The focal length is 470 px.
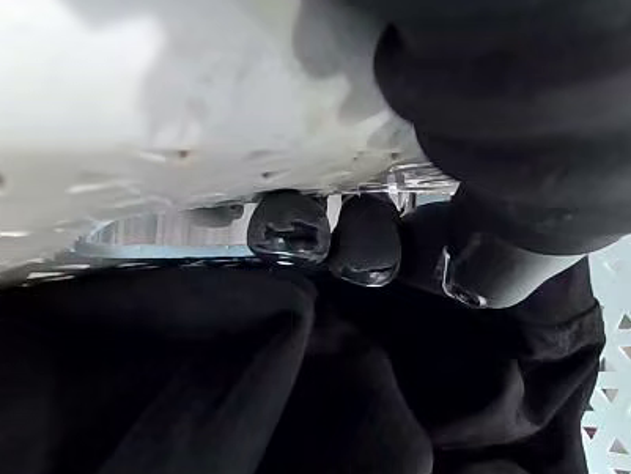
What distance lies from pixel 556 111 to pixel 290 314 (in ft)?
0.235

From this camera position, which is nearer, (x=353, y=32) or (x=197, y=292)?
(x=353, y=32)

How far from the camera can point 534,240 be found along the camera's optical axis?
0.078 meters

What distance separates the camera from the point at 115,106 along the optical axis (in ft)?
0.158

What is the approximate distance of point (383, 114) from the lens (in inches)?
2.73

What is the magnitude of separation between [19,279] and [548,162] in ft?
0.337

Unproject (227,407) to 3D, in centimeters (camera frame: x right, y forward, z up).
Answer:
(-1.7, 9.0, -3.2)

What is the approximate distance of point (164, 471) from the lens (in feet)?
0.279

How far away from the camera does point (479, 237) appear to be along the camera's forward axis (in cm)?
9.2

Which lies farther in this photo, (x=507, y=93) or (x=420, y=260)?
(x=420, y=260)

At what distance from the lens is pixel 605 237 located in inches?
2.90

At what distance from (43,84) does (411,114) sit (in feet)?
0.134

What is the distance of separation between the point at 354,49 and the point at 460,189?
0.150 feet

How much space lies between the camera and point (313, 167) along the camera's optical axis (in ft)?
0.269

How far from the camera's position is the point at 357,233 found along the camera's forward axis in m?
0.116

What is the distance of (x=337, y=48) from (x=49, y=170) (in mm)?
36

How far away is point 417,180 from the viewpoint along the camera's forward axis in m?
0.108

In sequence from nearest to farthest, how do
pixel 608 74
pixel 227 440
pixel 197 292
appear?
pixel 608 74 < pixel 227 440 < pixel 197 292

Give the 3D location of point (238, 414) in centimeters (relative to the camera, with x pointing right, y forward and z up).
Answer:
(-1.4, 8.9, -3.3)

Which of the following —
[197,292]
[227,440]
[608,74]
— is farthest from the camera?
[197,292]

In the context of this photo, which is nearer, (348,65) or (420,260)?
(348,65)

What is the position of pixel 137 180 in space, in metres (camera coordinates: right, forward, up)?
(-0.024, 0.064, 0.008)
